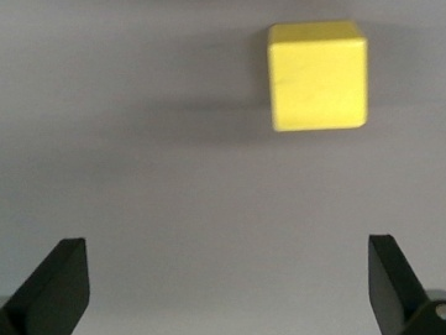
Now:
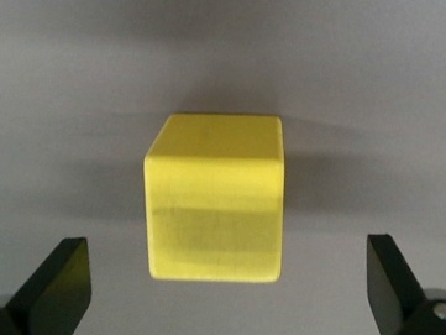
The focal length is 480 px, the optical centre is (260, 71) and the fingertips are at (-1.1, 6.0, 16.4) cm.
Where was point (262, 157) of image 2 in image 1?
[351, 37]
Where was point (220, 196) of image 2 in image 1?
[324, 66]
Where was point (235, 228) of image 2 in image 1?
[334, 88]
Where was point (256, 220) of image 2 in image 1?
[349, 81]
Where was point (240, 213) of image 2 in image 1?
[338, 76]
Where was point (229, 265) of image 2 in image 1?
[331, 115]
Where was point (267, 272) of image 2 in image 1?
[357, 119]
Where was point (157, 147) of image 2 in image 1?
[275, 39]
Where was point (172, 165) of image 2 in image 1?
[289, 48]
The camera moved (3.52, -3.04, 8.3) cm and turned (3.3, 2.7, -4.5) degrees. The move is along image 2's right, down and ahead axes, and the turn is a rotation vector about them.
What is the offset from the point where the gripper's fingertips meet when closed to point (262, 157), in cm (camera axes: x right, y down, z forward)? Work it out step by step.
Match in image 1: (351, 37)
Lens distortion: small
Corrected for the turn = (351, 37) rotated by (-3.3, -2.7, 4.5) degrees = (329, 71)
Disparity in y = 71 - 157 = -86 px
Pixels from centre = 71 - 71 = 0 px
Depth = (focal length * move down - pixels from centre * move ahead) / disparity = (480 * (-3.04) - 0 * 8.3) / (-86) = (-1459.2 - 0) / (-86) = -1459.2 / (-86) = 17.0 cm
Right of the camera = (x - centre x) * depth / focal length = (262 - 260) * 17.0 / 480 = 0.1 cm
Down from the camera = (y - centre y) * depth / focal length = (157 - 71) * 17.0 / 480 = 3.0 cm
From the fingertips = (right, down, depth) - fingertips = (0.1, 3.0, 17.0) - (-1.1, 6.0, 16.4) = (1.2, -3.0, 0.6) cm
Between the fingers? no
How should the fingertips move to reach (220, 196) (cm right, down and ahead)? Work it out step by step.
Match in image 1: (324, 66)
Lens distortion: small
Corrected for the turn = (324, 66) rotated by (-3.3, -2.7, 4.5) degrees = (300, 98)
Disparity in y = 98 - 196 = -98 px
Pixels from centre = 98 - 71 = 27 px
Depth = (focal length * move down - pixels from centre * move ahead) / disparity = (480 * (-3.04) - 27 * 8.3) / (-98) = (-1459.2 - 224.1) / (-98) = -1683.3 / (-98) = 17.2 cm
Right of the camera = (x - centre x) * depth / focal length = (220 - 260) * 17.2 / 480 = -1.4 cm
Down from the camera = (y - centre y) * depth / focal length = (196 - 71) * 17.2 / 480 = 4.5 cm
From the fingertips = (right, down, depth) - fingertips = (-1.4, 4.5, 17.2) - (-1.1, 6.0, 16.4) = (-0.3, -1.5, 0.8) cm
Between the fingers? maybe
